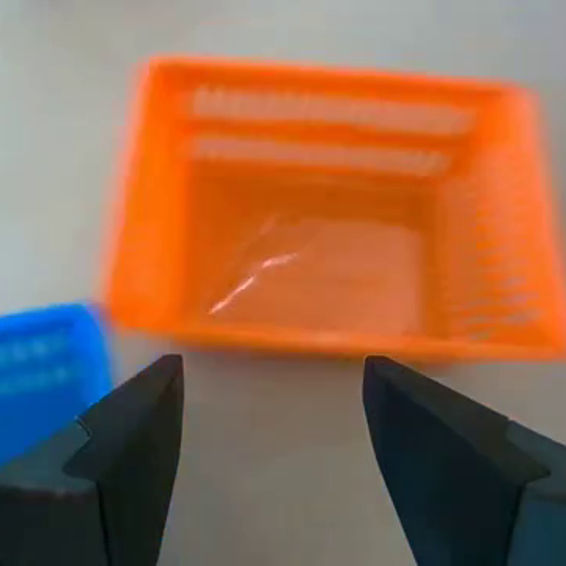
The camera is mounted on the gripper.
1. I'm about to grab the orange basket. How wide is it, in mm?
153 mm.
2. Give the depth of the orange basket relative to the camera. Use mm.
243 mm.
